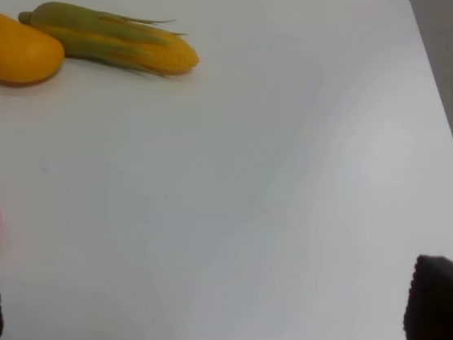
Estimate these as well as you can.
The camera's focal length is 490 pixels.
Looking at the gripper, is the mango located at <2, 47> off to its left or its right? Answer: My answer: left.
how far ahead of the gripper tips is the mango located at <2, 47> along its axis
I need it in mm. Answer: That'd be 374 mm.
